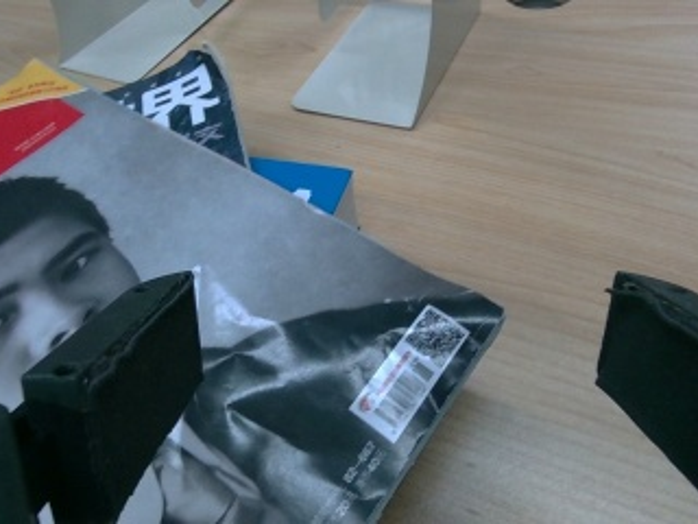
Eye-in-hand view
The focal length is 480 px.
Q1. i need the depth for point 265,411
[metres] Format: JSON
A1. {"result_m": 0.129}

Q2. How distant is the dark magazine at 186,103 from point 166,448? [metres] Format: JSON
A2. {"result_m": 0.164}

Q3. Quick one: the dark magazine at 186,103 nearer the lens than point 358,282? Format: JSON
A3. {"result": false}

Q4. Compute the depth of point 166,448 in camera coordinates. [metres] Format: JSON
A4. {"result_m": 0.125}

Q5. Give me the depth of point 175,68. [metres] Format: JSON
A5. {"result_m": 0.245}

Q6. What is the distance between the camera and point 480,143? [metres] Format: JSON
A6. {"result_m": 0.256}

